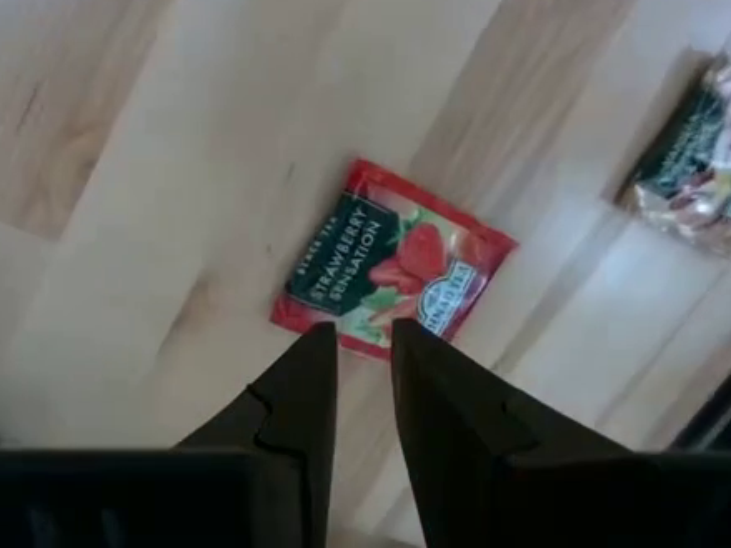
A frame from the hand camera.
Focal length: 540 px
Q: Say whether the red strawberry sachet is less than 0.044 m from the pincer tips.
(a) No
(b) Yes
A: a
